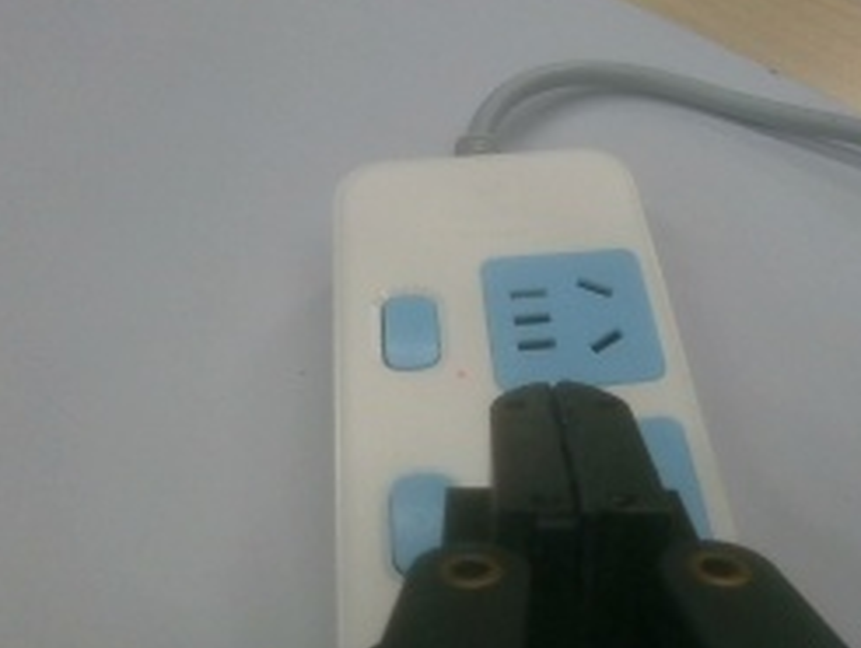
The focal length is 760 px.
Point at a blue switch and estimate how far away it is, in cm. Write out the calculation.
Pixel: (411, 313)
Edges: (383, 332), (439, 332)
Span in the image = 439 − 383 = 56 px
True span ≈ 1.1 cm
Distance = focal length × true span / span in the image = 760 × 1.1 / 56 = 14.9 cm
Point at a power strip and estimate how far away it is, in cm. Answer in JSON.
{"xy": [498, 274], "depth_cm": 16.4}
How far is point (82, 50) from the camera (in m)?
0.246
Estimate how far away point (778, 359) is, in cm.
19.0
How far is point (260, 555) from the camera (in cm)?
16.2
